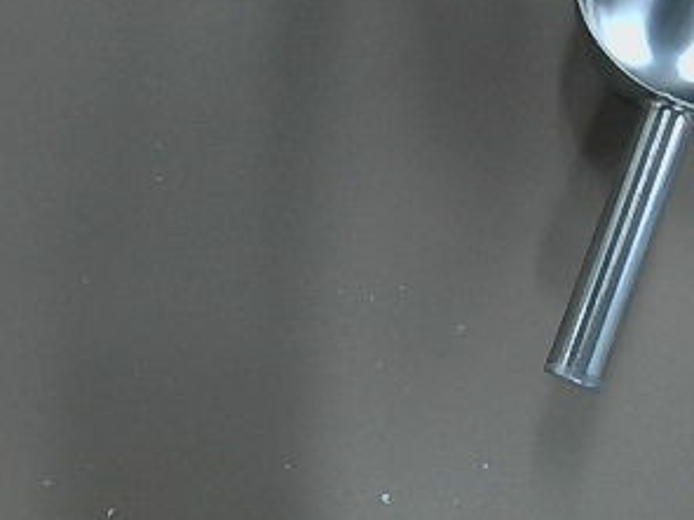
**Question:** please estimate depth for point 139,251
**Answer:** The depth is 397 millimetres.

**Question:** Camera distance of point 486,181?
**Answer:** It's about 389 millimetres away.

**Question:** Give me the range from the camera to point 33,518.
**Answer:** Point 33,518 sits about 398 millimetres away.

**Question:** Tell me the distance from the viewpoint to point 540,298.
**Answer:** 387 millimetres.

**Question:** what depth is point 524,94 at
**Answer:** 388 millimetres, roughly.

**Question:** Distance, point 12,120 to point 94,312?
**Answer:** Straight line: 76 millimetres.

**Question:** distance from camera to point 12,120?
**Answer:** It's 401 millimetres away.

